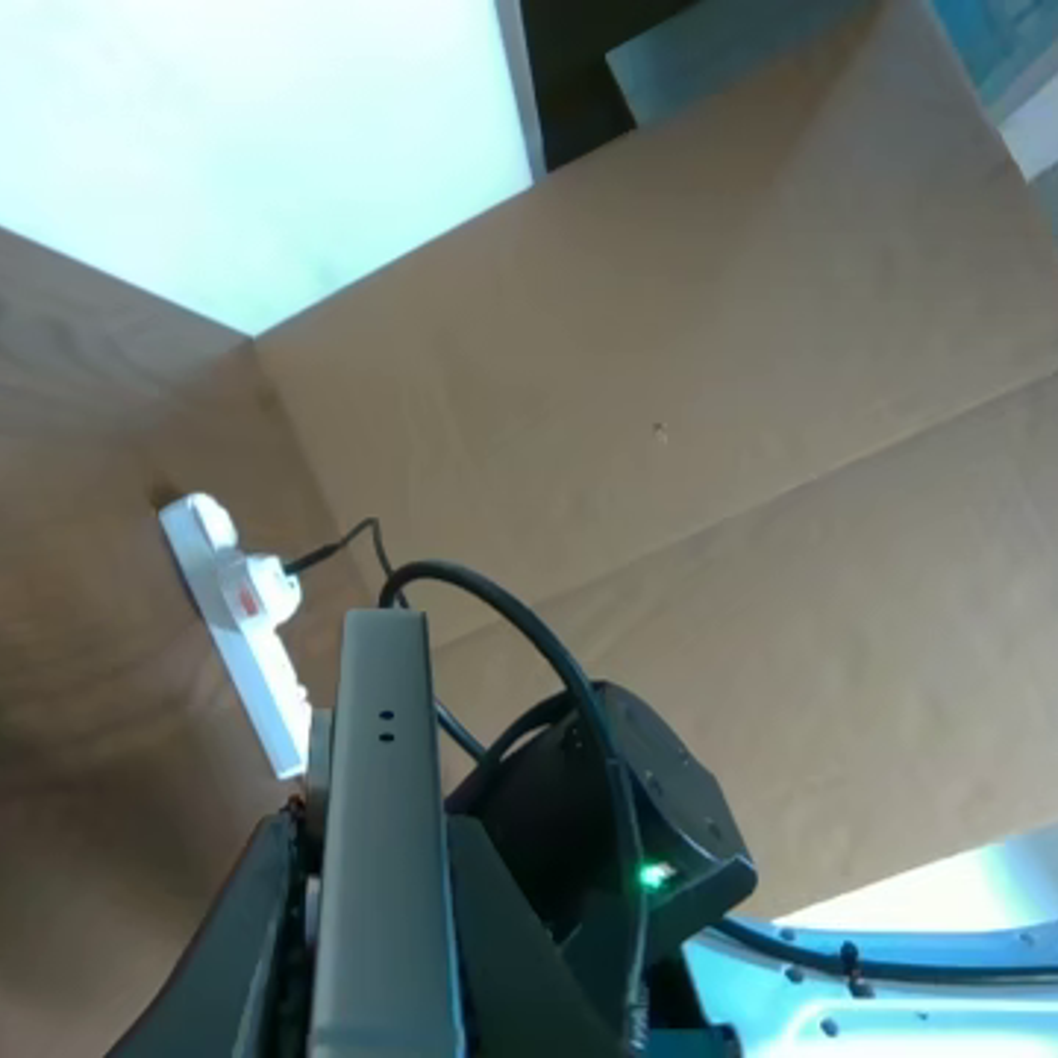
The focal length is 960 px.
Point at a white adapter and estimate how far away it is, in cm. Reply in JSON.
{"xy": [248, 598], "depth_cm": 64.3}
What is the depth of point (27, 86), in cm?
51.5
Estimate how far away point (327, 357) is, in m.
1.07
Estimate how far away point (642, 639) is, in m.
1.01
